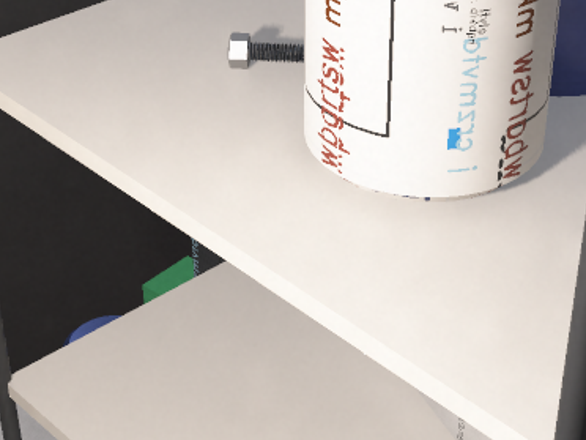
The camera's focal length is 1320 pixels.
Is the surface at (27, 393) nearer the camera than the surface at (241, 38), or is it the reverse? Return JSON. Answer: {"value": "surface at (241, 38)"}
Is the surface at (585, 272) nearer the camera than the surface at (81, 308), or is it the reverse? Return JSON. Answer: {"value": "surface at (585, 272)"}
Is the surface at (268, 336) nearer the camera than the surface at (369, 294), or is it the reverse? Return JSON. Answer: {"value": "surface at (369, 294)"}
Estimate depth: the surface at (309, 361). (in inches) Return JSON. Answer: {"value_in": 25.4}
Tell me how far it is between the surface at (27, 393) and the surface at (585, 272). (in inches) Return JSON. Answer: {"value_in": 15.0}
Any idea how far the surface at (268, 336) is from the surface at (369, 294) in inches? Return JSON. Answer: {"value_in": 10.1}
